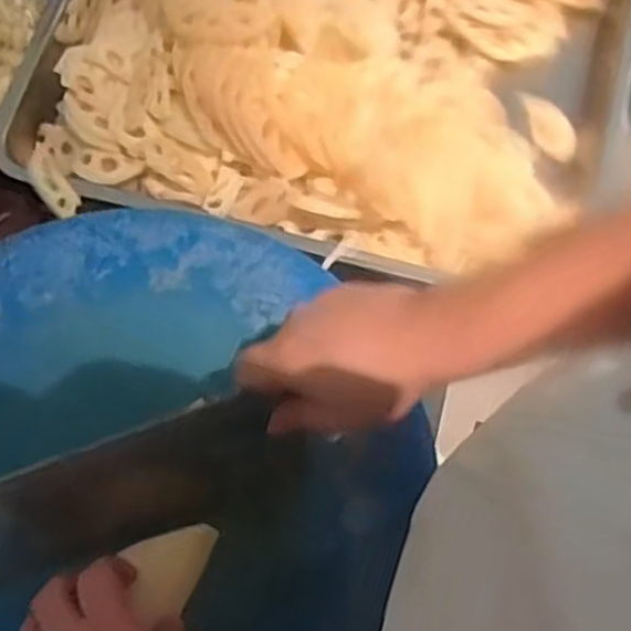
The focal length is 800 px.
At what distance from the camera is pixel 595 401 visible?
312mm

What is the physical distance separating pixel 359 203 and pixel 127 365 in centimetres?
22.1

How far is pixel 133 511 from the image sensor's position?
0.533 meters

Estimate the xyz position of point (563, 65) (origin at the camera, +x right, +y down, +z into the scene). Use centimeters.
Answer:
(25.8, -25.9, 91.4)

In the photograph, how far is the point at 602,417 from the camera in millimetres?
303

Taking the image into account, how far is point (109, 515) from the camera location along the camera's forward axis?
52.8 cm

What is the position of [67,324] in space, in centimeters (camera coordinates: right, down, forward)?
(-18.0, 0.7, 57.5)

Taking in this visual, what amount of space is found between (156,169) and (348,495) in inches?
12.03

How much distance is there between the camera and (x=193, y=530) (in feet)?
1.675

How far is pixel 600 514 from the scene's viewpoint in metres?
0.270

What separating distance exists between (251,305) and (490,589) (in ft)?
1.133

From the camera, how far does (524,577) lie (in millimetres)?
272

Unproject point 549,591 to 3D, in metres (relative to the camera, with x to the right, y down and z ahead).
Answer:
(0.076, 0.091, 0.261)

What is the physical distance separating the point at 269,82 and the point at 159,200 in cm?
12.6

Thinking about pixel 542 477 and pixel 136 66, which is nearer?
pixel 542 477

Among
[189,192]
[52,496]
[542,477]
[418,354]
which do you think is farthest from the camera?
[189,192]

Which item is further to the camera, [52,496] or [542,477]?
[52,496]

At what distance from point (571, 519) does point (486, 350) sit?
162 mm

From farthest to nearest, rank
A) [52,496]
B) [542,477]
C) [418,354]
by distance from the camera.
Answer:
[52,496] > [418,354] > [542,477]

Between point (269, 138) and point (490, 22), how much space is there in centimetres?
36.2

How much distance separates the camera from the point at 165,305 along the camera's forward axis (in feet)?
1.927

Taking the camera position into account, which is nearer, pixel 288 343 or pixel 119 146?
pixel 288 343

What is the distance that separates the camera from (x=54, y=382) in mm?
558
